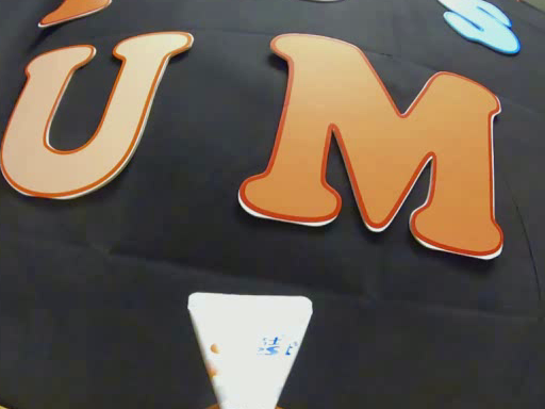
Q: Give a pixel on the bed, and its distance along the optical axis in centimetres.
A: Not in this picture
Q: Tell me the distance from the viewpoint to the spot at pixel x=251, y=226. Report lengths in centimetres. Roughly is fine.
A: 41 centimetres
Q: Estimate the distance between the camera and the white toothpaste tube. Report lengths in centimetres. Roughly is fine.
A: 11 centimetres
